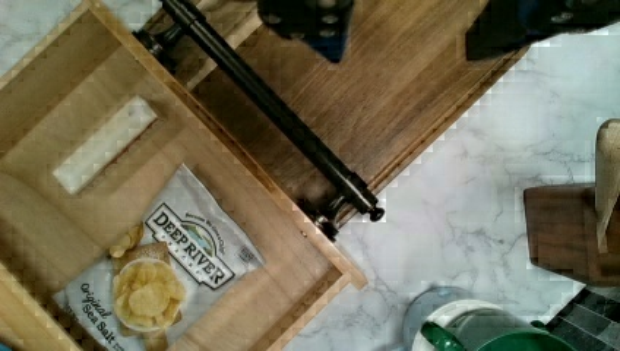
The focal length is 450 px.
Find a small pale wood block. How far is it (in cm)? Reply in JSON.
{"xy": [106, 144], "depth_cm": 44.6}
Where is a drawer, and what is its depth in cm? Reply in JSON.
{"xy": [50, 94], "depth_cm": 45.2}
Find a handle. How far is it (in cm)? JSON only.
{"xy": [271, 110], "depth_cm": 42.1}
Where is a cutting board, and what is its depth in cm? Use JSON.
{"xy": [395, 94], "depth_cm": 49.1}
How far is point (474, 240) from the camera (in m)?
0.497
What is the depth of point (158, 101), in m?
0.476
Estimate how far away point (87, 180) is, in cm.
44.5
